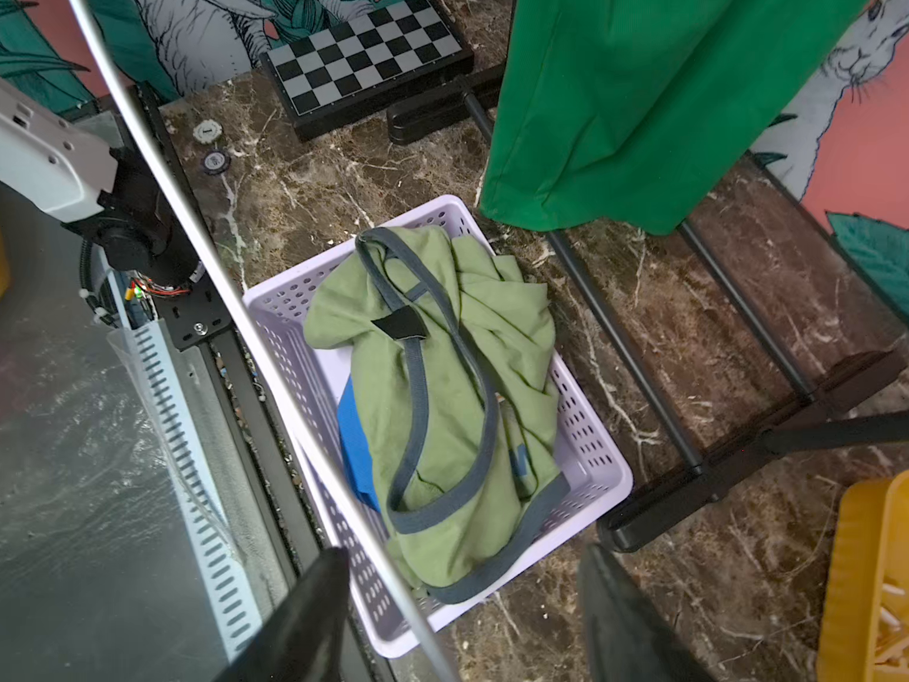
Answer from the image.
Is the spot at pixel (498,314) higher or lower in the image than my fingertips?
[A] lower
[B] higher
B

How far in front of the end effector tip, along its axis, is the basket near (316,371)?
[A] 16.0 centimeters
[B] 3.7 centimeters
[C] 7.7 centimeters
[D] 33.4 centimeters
D

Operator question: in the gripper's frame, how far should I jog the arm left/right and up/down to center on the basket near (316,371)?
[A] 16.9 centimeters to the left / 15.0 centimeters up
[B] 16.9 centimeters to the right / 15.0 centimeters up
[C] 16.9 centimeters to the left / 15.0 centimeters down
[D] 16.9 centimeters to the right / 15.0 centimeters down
C

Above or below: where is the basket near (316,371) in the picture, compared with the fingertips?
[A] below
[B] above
B

